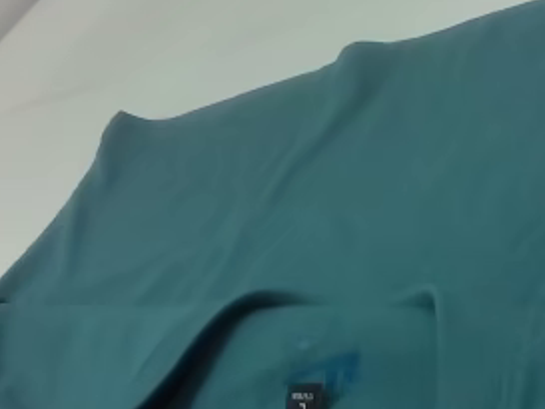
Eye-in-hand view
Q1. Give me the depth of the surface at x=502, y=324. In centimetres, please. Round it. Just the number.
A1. 38

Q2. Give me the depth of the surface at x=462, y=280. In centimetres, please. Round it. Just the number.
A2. 42

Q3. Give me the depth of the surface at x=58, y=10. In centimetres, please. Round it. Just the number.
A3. 110

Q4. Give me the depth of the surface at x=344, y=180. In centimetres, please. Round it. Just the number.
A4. 53

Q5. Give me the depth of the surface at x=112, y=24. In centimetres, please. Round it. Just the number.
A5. 96

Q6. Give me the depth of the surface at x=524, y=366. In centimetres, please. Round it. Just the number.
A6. 36

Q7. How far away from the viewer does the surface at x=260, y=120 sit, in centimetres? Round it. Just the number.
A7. 64

